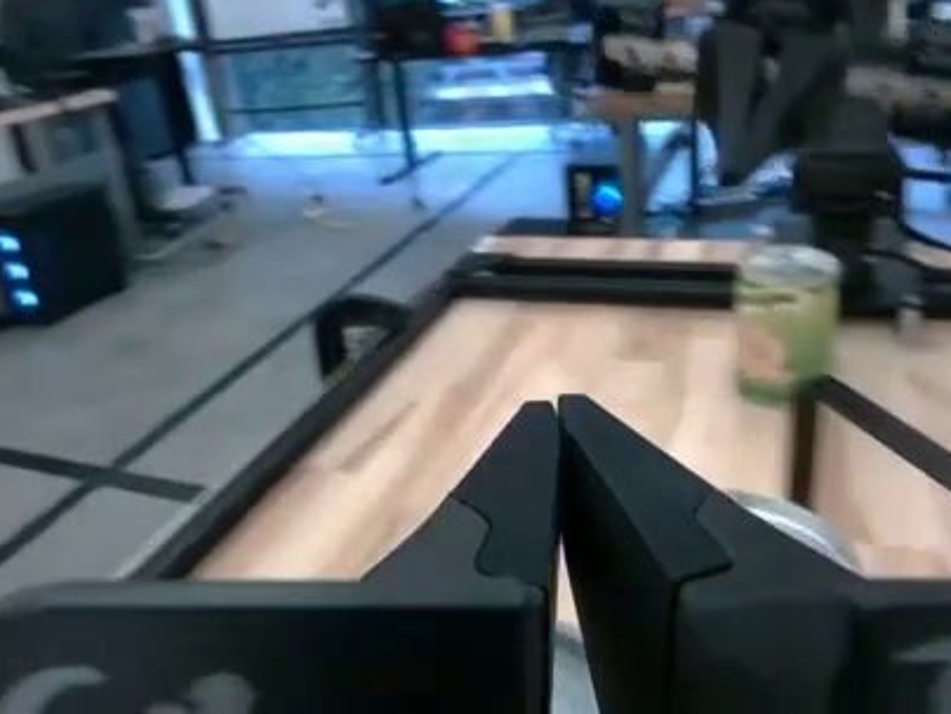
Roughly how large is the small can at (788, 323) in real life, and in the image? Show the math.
Physical size ≈ 11.1 cm
Edges: (788, 246), (788, 401)
Size in the image = 401 - 246 = 155 px
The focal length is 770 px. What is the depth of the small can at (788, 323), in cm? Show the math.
Depth = focal length * physical size / size in the image = 770 * 11.1 / 155 = 55.1 cm
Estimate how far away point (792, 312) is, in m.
0.522
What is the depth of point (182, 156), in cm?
457.3
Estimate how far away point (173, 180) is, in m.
4.620
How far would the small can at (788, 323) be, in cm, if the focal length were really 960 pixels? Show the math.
Depth = focal length * physical size / size in the image = 960 * 11.1 / 155 = 68.7 cm
